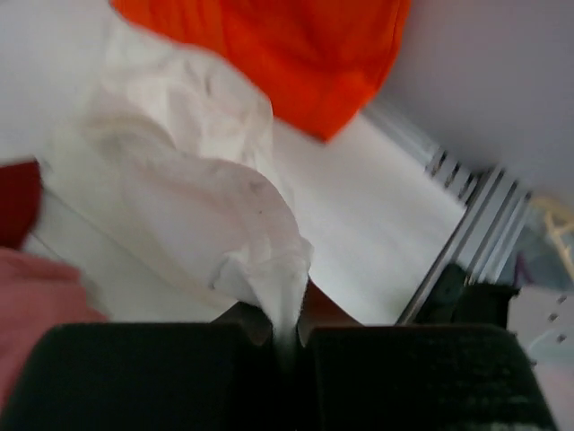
The distance between the lens and point 534,343 is 12 in.
The direct distance between point 354,303 and point 118,308 works out to 11 in.
The distance from the camera to point 354,303 is 18 in.
Point 133,111 sits 18 in from the camera.
The distance from the camera to point 270,308 comes out to 3 in.
